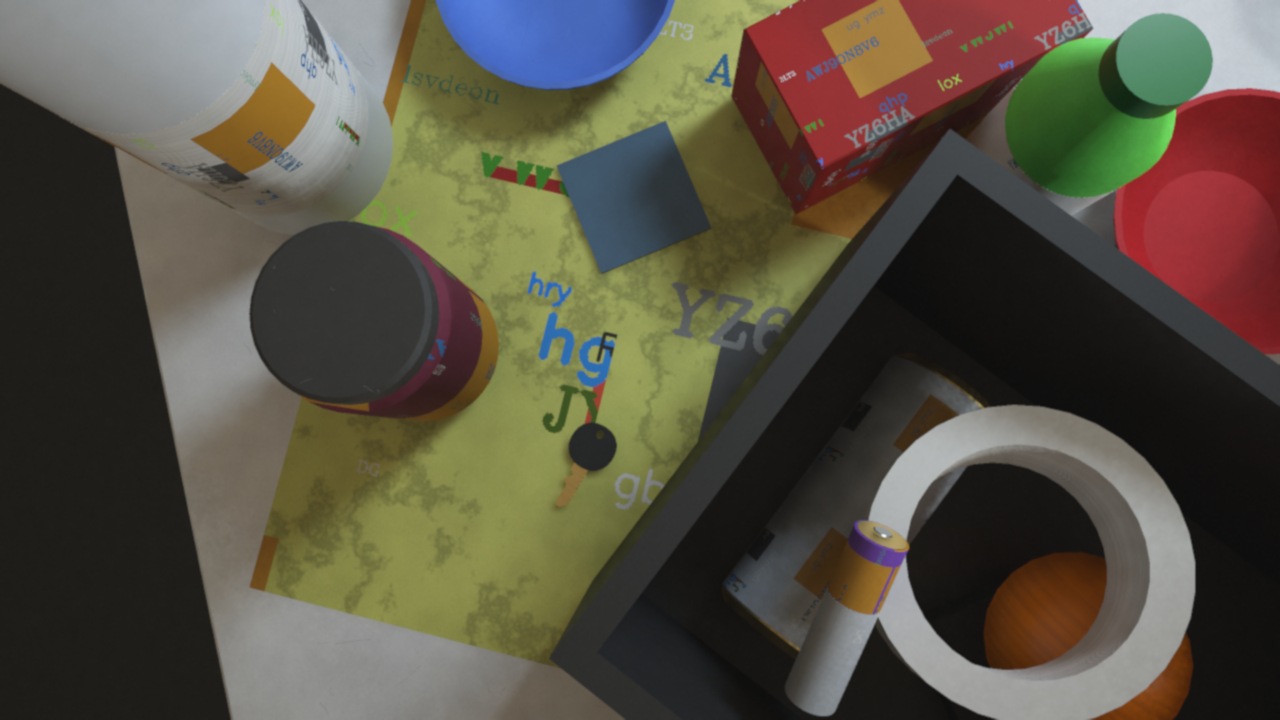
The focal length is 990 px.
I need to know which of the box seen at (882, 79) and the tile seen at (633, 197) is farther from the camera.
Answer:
the tile
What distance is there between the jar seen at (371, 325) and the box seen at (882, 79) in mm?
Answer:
about 222 millimeters
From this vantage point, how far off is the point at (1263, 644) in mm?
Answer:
about 448 millimeters
